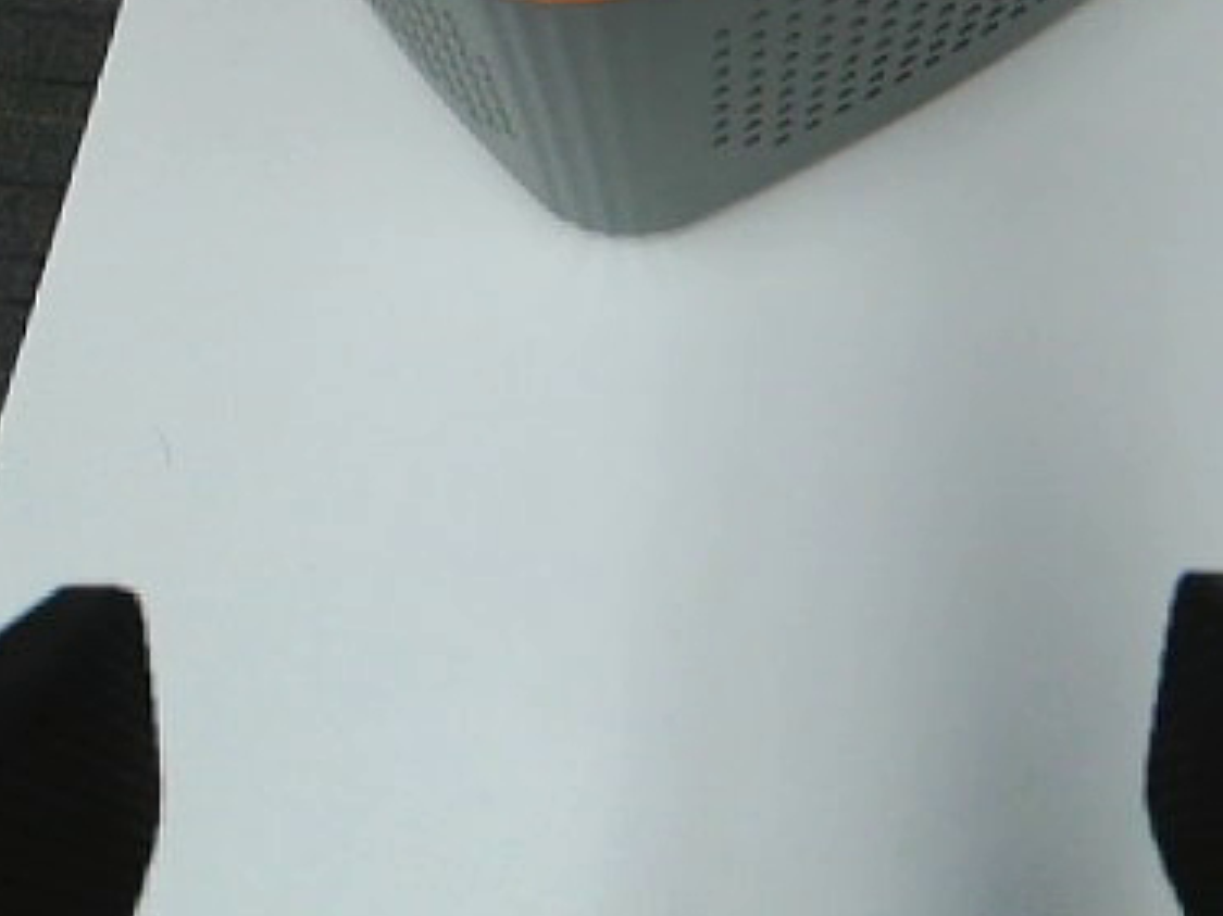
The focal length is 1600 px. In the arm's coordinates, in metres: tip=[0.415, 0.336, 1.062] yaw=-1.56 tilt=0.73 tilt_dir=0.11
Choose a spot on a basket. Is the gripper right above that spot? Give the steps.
Basket: at (666, 40)
Where the gripper would land: (732, 835)
Gap right in the image ≈ -0.010 m
Gap up in the image ≈ 0.171 m
Image right, in the arm's axes = (cos(yaw), sin(yaw)) = (cos(-1.56), sin(-1.56)) = (0.011, -1.000)
Image up, in the arm's axes = (-sin(yaw), cos(yaw)) = (1.000, 0.011)
Move = gap right * image right + gap up * image up = -0.010 * (0.011, -1.000) + 0.171 * (1.000, 0.011) = (0.171, 0.012) m
Goal = tip + move = (0.415, 0.336) + (0.171, 0.012) = (0.586, 0.348) m
Distance to move = sqrt(0.171^2 + 0.012^2) = 0.171 m
Lined up (within 0.02 m)? 0.171 >= 0.02, so no
